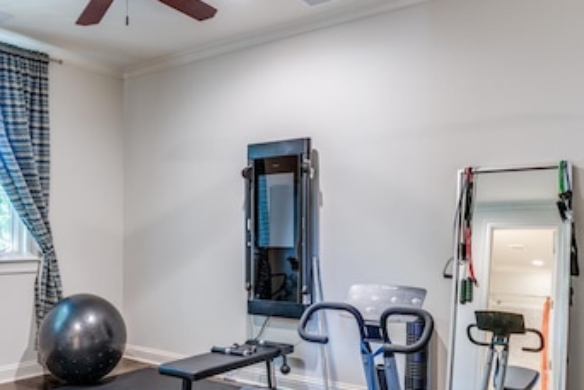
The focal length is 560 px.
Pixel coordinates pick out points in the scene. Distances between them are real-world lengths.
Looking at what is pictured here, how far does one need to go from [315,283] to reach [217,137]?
1.62m

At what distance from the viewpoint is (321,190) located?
4.55m

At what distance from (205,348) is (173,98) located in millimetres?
2411

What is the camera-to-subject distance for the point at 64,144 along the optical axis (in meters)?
5.10

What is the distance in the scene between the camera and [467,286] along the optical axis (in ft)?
12.6

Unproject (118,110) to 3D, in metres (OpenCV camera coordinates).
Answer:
(-1.82, -0.89, 5.74)

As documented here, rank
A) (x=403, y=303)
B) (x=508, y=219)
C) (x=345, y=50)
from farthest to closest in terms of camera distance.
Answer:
(x=345, y=50), (x=508, y=219), (x=403, y=303)

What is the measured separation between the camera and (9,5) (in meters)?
4.02

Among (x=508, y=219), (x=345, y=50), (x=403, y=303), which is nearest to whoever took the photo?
(x=403, y=303)

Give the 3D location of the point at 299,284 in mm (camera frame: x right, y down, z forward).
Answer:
(47, 719, 4487)

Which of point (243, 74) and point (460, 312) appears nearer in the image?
point (460, 312)

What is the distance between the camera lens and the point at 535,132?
152 inches

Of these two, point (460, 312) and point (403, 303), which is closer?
point (403, 303)

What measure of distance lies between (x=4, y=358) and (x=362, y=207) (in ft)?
10.6

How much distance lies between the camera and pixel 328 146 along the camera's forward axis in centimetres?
455

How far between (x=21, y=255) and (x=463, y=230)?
3.59 meters

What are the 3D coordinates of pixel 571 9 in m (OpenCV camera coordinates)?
(1.66, -1.11, 3.82)

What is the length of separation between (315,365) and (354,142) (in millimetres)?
1763

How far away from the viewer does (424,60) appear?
4.24 m

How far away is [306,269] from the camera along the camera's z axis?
447cm

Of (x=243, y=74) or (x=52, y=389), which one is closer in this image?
(x=52, y=389)

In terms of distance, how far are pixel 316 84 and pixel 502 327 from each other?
7.42 ft

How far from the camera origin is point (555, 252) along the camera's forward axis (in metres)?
3.67
